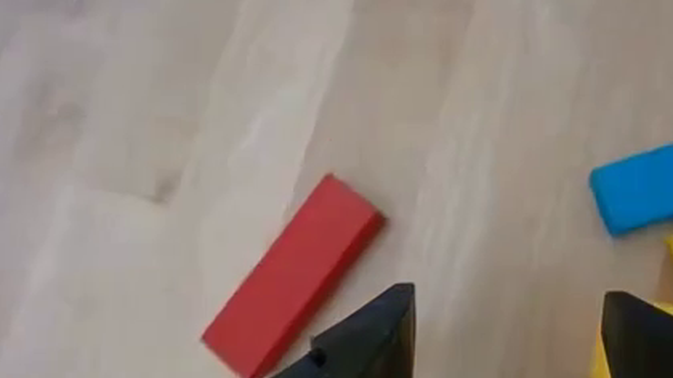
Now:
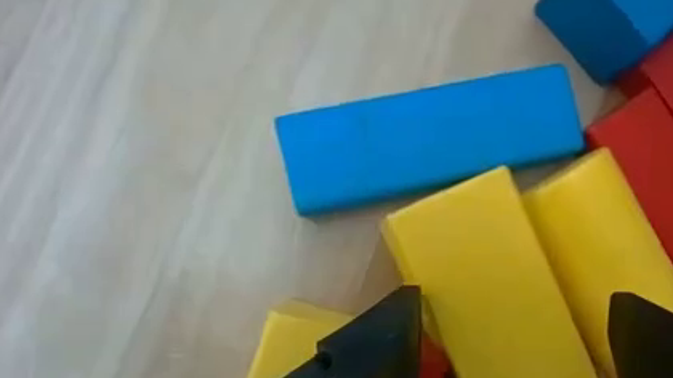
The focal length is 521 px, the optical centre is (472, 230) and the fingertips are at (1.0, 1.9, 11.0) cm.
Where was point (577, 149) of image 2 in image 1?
out of view
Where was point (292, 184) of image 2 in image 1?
[605, 215]
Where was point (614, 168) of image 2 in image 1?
out of view
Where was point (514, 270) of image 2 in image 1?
out of view
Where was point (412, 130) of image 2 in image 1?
out of view
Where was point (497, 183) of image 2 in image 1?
out of view
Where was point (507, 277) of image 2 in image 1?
out of view
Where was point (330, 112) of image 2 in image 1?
[630, 163]
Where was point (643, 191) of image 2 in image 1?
out of view
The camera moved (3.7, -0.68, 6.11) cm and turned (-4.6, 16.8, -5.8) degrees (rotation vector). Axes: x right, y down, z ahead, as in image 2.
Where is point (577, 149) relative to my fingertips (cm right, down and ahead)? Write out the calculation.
Same point in image 1: out of view, so can't triangulate
Estimated depth ≈ 13.7 cm
Right of the camera = (x − centre x) × depth ÷ focal length = (577 − 472) × 13.7 ÷ 521 = 2.8 cm
Down from the camera = (y − centre y) × depth ÷ focal length = (149 − 230) × 13.7 ÷ 521 = -2.1 cm
Offset = (right, down, depth) − fingertips = (2.8, -2.1, 13.7) − (1.0, 1.9, 11.0) = (1.8, -4.0, 2.7) cm
Between the fingers? no
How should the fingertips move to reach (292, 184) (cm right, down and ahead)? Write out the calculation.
Same point in image 1: (605, 215)
Lens distortion: small
With the camera's turn undone = (605, 215) rotated by (4.6, -16.8, 5.8) degrees = (453, 179)
Parallax in x = 453 − 292 = 161 px
Pixels from centre = 453 − 472 = -19 px
Depth = (focal length × move right − pixels from centre × move ahead) ÷ parallax = (521 × 3.7 − (-19) × 6.11) ÷ 161 = (1927.7 − (-116.09)) ÷ 161 = 2043.79 ÷ 161 = 12.7 cm
Right of the camera = (x − centre x) × depth ÷ focal length = (292 − 472) × 12.7 ÷ 521 = -4.4 cm
Down from the camera = (y − centre y) × depth ÷ focal length = (184 − 230) × 12.7 ÷ 521 = -1.1 cm
Offset = (right, down, depth) − fingertips = (-4.4, -1.1, 12.7) − (1.0, 1.9, 11.0) = (-5.4, -3.0, 1.7) cm
Between the fingers? no
